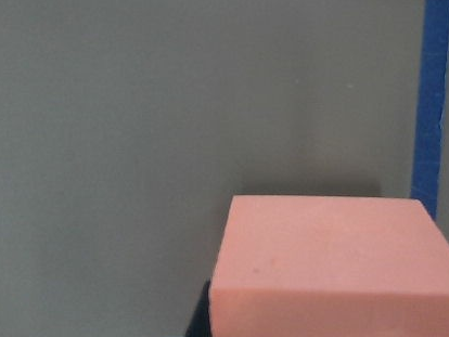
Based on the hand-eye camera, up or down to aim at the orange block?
Up.
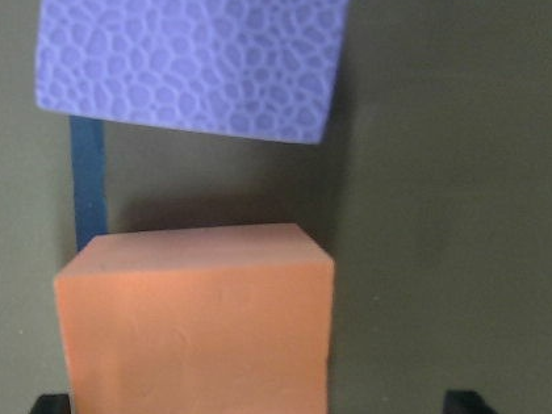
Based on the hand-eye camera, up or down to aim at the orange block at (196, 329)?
Up.
